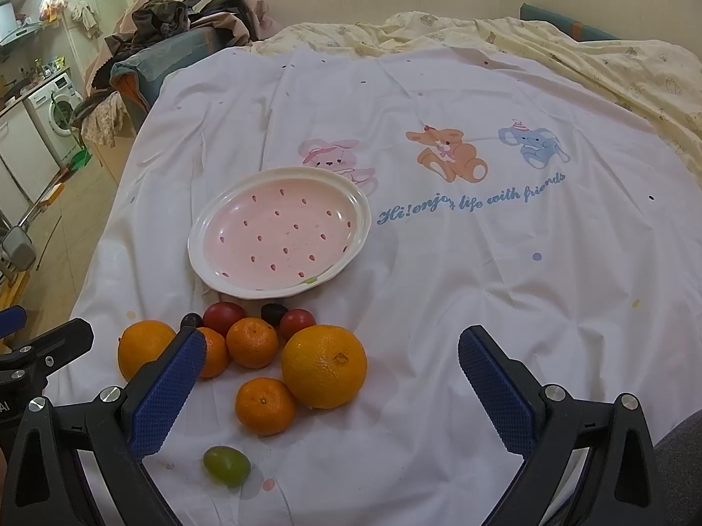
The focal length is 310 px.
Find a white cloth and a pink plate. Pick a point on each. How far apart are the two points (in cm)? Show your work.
White cloth: pixel (390, 485), depth ~ 14.6 cm
Pink plate: pixel (284, 230), depth ~ 34.9 cm
Gap across the image ~ 18.8 cm
Depth gap = 34.9 - 14.6 = 20.3 cm
Straight-line distance = sqrt(gap across the image**2 + depth gap**2) = sqrt(18.8**2 + 20.3**2) = 27.7 cm
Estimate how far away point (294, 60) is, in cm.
62.2
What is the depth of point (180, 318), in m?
0.266
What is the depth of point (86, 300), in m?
0.269
